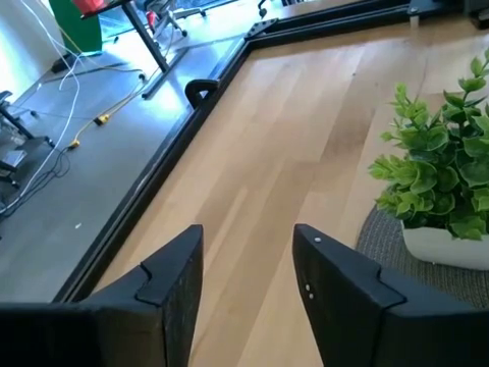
1. Need to align with the white pot at pixel x=456, y=248: what's my horizontal and vertical correction, in inches? Leave out the unit. Use signs: + is right and up.
[6.8, -2.8]
2. What's the camera's distance to the white pot at pixel x=456, y=248, in inches? Leave out the unit.
9.6
